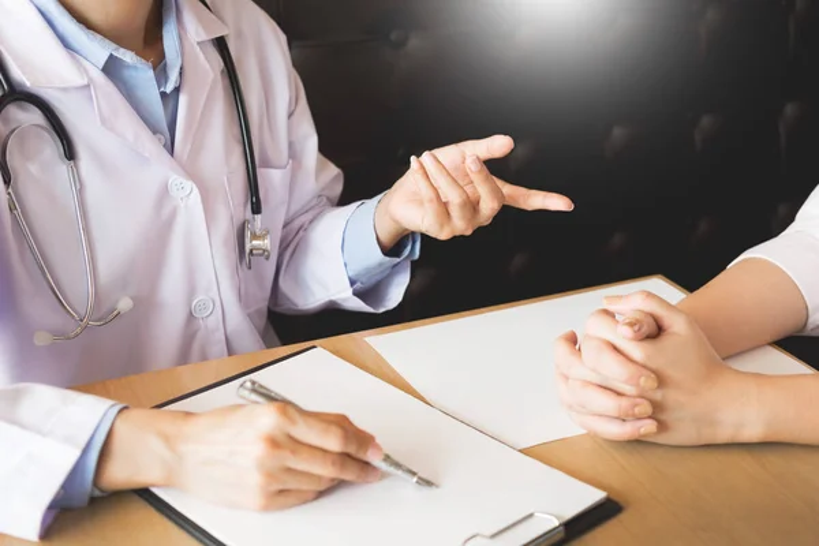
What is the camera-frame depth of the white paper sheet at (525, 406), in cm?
81.2
